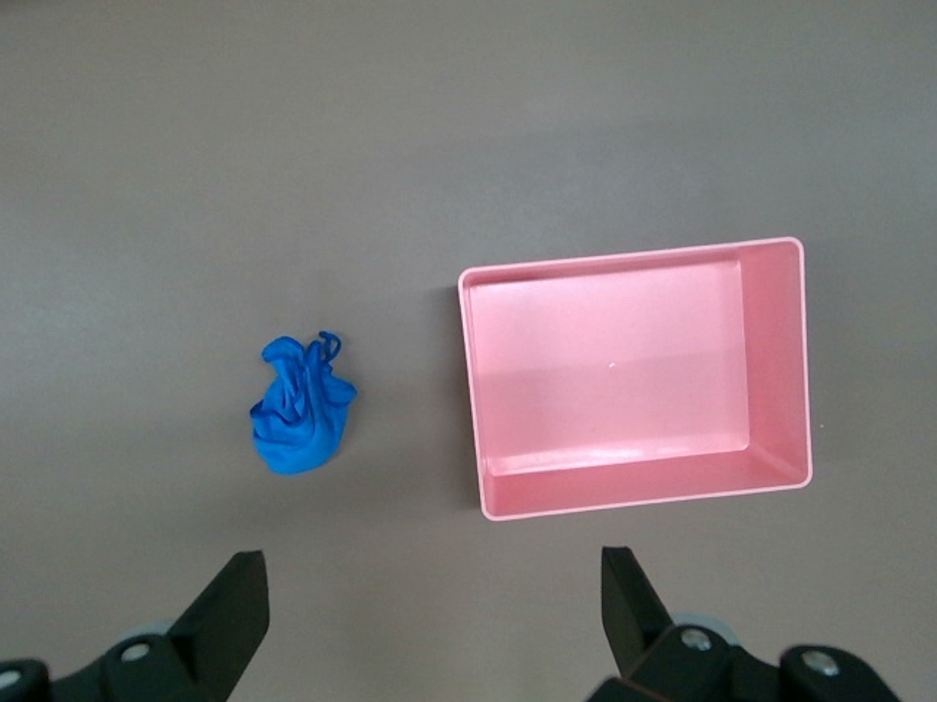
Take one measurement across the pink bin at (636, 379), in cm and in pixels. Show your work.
Real size ≈ 33.8 cm
Edge pixels: (469, 395), (806, 362)
Size in pixels = √((806 − 469)² + (395 − 362)²) = 339 px
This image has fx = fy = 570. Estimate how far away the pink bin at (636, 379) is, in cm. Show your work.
Distance from the camera = focal length × real size ÷ size in pixels = 570 × 33.8 ÷ 339 = 56.8 cm
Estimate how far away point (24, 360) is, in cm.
61.4
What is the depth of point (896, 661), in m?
0.669
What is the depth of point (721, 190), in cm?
60.4
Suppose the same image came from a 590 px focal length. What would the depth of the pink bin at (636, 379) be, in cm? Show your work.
Distance from the camera = focal length × real size ÷ size in pixels = 590 × 33.8 ÷ 339 = 58.8 cm
